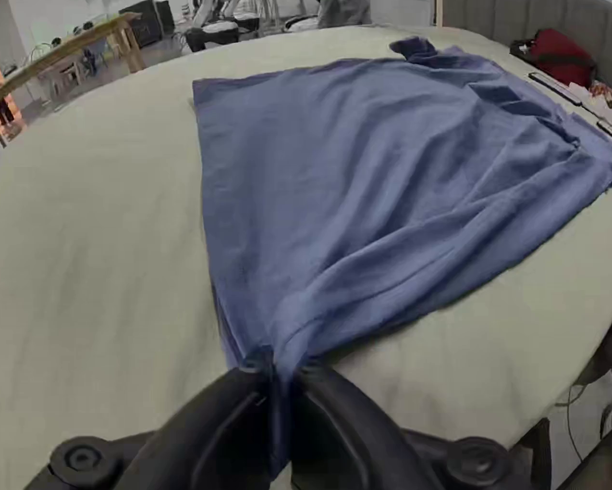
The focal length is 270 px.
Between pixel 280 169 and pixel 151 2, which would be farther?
pixel 151 2

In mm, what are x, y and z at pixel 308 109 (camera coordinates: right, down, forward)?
(5, -161, 300)

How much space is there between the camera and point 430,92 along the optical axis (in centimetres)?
28.5

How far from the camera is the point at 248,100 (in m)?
0.33

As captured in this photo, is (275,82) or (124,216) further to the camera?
(275,82)

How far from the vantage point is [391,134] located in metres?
0.24

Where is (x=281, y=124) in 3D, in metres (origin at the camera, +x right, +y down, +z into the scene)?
(-0.025, -0.132, 0.280)

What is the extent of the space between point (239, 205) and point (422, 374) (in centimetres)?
15.5

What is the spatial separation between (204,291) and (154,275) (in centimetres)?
4.3

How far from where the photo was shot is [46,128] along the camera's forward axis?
1.719 feet

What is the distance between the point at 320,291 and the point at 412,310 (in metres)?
0.05

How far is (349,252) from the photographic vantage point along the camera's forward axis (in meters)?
0.15

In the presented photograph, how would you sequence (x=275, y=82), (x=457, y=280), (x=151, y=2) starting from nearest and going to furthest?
(x=457, y=280)
(x=275, y=82)
(x=151, y=2)

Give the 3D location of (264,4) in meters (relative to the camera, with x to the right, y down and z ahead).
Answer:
(-0.520, -3.557, 2.969)

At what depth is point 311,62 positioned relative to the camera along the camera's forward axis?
0.47 meters

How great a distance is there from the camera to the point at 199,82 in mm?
366

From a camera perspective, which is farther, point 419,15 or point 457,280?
point 419,15

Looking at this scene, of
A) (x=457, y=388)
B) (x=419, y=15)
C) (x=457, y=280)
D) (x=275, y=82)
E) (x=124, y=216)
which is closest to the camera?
(x=457, y=388)

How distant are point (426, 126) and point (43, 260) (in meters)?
0.40

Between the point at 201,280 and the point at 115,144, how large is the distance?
311mm

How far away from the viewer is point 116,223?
0.669 feet

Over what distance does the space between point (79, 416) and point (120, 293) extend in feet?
0.29

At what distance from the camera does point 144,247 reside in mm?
184
